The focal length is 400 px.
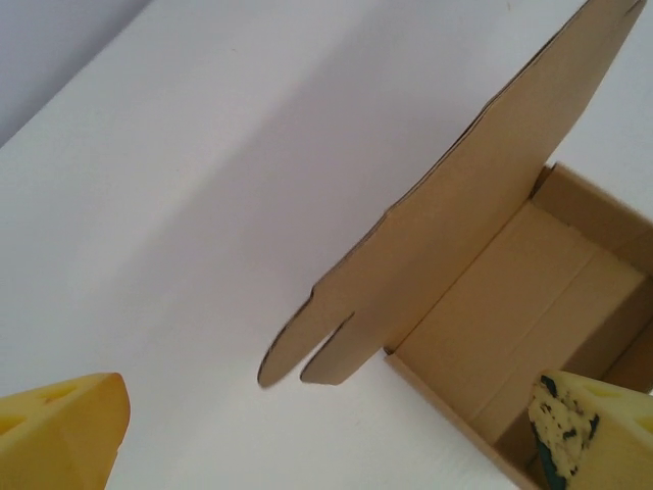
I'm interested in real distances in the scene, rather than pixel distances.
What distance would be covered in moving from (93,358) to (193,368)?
77 mm

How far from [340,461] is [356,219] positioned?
157 millimetres

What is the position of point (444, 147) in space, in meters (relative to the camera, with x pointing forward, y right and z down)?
(0.288, 0.087, -0.070)

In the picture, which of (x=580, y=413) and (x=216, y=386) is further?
(x=216, y=386)

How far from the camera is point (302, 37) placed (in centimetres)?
32.9

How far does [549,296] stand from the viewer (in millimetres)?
252

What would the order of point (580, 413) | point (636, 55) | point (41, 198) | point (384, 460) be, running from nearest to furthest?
point (580, 413), point (384, 460), point (636, 55), point (41, 198)

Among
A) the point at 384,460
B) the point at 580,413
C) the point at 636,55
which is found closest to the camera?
the point at 580,413

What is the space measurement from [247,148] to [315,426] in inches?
8.09

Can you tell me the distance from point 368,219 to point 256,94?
14.0cm

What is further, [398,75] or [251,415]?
[398,75]

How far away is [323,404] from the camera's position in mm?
255

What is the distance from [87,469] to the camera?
0.081 m

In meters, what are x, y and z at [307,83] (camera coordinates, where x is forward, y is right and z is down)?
(0.317, -0.012, -0.128)

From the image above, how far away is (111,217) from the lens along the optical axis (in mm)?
312

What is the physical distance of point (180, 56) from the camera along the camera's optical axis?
343mm

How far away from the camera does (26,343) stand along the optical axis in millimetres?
296

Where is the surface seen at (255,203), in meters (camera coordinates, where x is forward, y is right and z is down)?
(0.298, -0.050, -0.031)

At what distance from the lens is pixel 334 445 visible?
0.248 m

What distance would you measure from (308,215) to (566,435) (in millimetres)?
225

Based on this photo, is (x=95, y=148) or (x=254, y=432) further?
(x=95, y=148)

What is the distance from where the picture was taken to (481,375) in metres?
0.246

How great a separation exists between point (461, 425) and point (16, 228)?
36.4 cm
